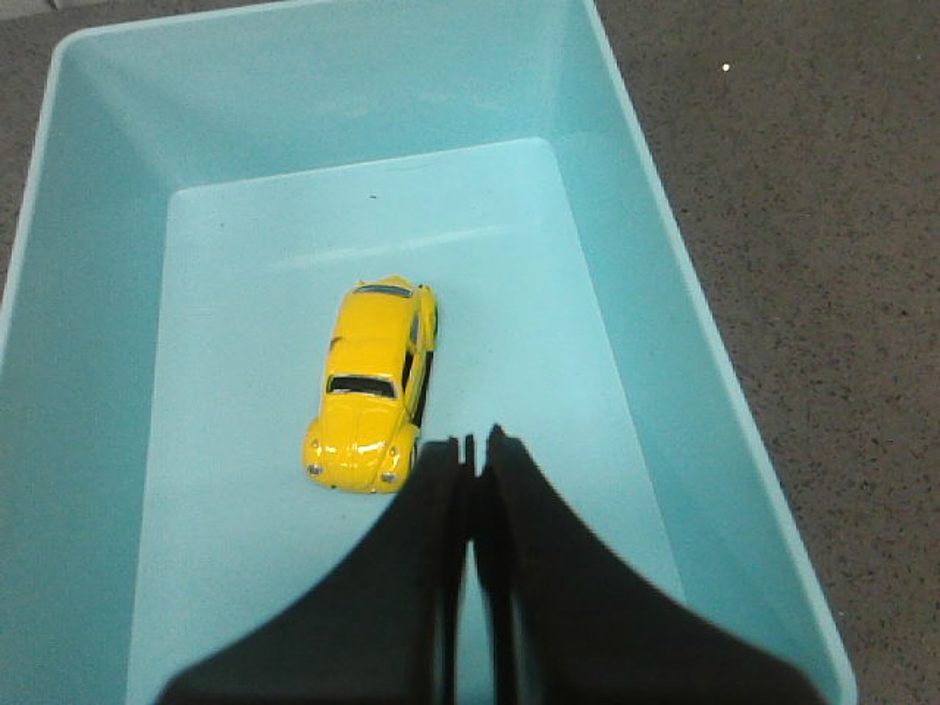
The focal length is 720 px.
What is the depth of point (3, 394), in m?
0.239
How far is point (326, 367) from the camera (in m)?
0.306
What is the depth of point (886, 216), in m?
0.381
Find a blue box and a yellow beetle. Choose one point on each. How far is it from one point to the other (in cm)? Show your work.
Blue box: at (240, 162), depth ≈ 39.8 cm
Yellow beetle: at (360, 444), depth ≈ 29.7 cm
Difference in the image plane ≈ 16.0 cm
Depth difference = 39.8 − 29.7 = 10.1 cm
Distance = √(difference in the image plane² + depth difference²) = √(16.0² + 10.1²) = 18.9 cm
